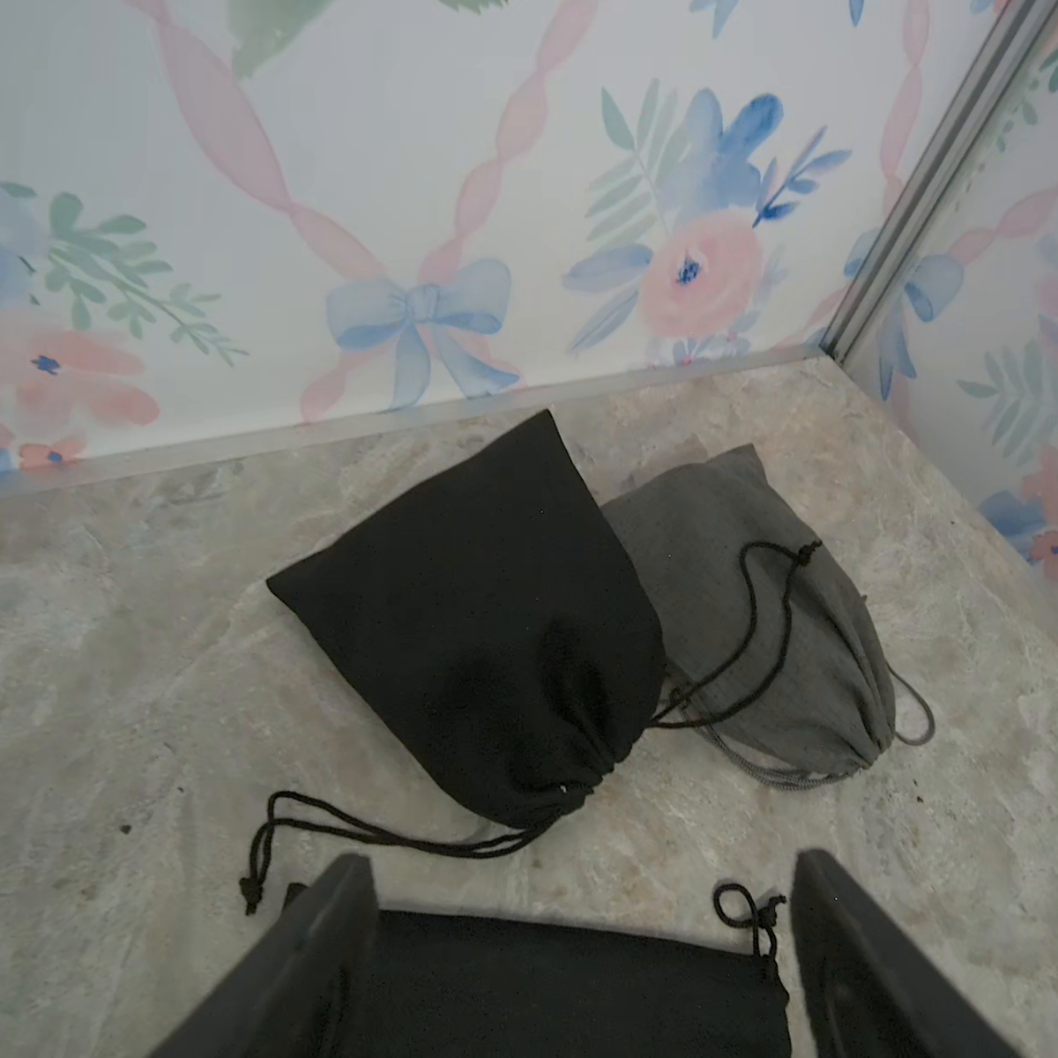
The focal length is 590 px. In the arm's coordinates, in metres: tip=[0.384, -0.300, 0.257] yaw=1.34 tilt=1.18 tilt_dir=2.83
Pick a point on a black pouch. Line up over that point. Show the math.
Black pouch: at (477, 611)
Spot straight below the gripper: (482, 1008)
Offset right in the image ≈ -0.025 m
Offset up in the image ≈ 0.145 m
Image right, in the arm's axes = (cos(yaw), sin(yaw)) = (cos(1.34), sin(1.34)) = (0.229, 0.973)
Image up, in the arm's axes = (-sin(yaw), cos(yaw)) = (-0.973, 0.229)
Move = offset right × image right + offset up × image up = -0.025 × (0.229, 0.973) + 0.145 × (-0.973, 0.229) = (-0.147, 0.009) m
Target = tip + move = (0.384, -0.300) + (-0.147, 0.009) = (0.237, -0.291) m
Length of the move = √((-0.147)² + 0.009²) = 0.147 m
Lined up before the move (within 0.02 m)? 0.147 ≥ 0.02, so no
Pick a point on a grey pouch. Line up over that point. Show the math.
Grey pouch: at (823, 714)
Spot straight below the gripper: (482, 1008)
Offset right in the image ≈ 0.181 m
Offset up in the image ≈ 0.129 m
Image right, in the arm's axes = (cos(yaw), sin(yaw)) = (cos(1.34), sin(1.34)) = (0.229, 0.973)
Image up, in the arm's axes = (-sin(yaw), cos(yaw)) = (-0.973, 0.229)
Move = offset right × image right + offset up × image up = 0.181 × (0.229, 0.973) + 0.129 × (-0.973, 0.229) = (-0.084, 0.206) m
Target = tip + move = (0.384, -0.300) + (-0.084, 0.206) = (0.300, -0.094) m
Length of the move = √((-0.084)² + 0.206²) = 0.222 m
Lined up before the move (within 0.02 m)? 0.222 ≥ 0.02, so no
